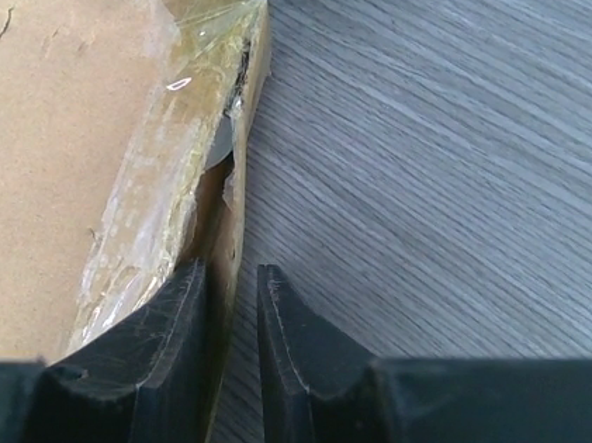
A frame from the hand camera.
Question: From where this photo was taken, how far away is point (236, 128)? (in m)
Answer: 0.142 m

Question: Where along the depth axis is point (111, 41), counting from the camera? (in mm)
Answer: 149 mm

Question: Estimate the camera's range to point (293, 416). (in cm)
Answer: 6.2 cm

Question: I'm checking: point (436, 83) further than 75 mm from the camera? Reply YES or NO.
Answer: YES

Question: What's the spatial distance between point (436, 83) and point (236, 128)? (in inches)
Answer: 2.8 in

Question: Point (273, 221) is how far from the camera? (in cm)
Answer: 16.5 cm

